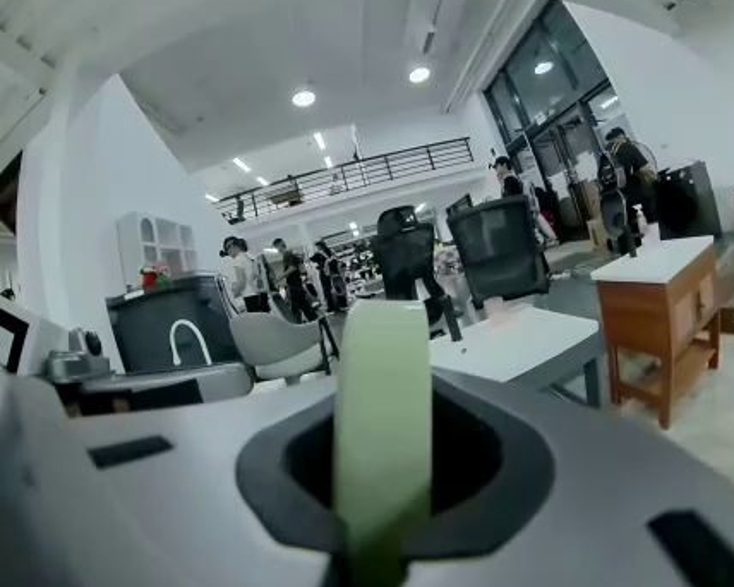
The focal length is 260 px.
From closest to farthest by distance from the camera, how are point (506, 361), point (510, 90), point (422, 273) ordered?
point (506, 361)
point (422, 273)
point (510, 90)

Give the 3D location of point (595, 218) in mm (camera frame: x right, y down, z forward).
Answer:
(4020, -1148, 3375)

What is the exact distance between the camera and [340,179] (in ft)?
20.991

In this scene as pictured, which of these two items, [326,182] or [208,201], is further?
[326,182]

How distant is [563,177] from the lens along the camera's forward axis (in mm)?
3888

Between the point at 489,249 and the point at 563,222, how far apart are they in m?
4.663

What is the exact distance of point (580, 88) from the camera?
8.189ft

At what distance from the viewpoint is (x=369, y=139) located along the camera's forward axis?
20.419 feet

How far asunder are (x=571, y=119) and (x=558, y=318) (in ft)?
16.010

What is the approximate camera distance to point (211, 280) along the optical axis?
1439 mm

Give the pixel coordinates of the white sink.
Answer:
(527, 338)

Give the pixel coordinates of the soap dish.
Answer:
[385,435]

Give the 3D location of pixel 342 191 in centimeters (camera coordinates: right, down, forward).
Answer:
(-69.5, -262.3, 638.7)

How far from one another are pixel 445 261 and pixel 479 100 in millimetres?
5257

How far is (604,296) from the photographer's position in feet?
3.195

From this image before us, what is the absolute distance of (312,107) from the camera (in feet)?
18.249

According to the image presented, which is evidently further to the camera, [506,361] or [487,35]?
[487,35]

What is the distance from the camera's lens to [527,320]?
0.889 metres

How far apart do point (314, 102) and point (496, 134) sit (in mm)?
4737
